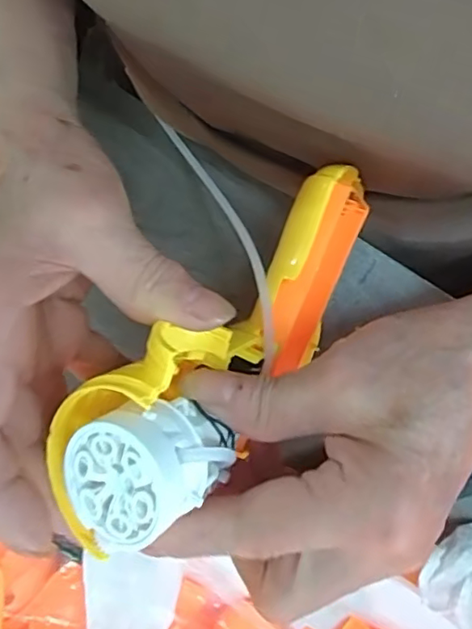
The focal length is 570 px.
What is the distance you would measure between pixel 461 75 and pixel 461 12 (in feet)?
0.058

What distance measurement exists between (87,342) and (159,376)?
0.068m

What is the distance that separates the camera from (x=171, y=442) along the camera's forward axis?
160 millimetres

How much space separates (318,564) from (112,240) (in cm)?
11.2

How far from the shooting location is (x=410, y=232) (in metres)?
0.271

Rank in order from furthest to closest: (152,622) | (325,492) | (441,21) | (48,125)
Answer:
(152,622), (48,125), (325,492), (441,21)

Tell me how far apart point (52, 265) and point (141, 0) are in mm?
90

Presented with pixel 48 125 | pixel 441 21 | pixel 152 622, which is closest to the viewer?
pixel 441 21

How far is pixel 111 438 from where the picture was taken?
6.27 inches

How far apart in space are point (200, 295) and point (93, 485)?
61 millimetres

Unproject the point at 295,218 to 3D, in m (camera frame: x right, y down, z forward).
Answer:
(0.024, -0.040, 0.228)

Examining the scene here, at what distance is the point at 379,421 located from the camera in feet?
0.531

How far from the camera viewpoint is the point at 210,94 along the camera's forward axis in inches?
8.47

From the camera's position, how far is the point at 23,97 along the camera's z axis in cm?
18.9

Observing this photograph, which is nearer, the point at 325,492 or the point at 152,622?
the point at 325,492

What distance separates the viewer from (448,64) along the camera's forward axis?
14.7 centimetres

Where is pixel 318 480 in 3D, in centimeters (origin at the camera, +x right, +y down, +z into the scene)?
(2.3, 4.6, 16.4)

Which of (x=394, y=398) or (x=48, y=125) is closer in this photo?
(x=394, y=398)

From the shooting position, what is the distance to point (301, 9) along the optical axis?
15.3 centimetres

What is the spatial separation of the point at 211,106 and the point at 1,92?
0.081 meters

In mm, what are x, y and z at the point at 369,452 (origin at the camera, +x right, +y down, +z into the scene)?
(37, 37, 159)

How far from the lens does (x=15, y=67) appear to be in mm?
194
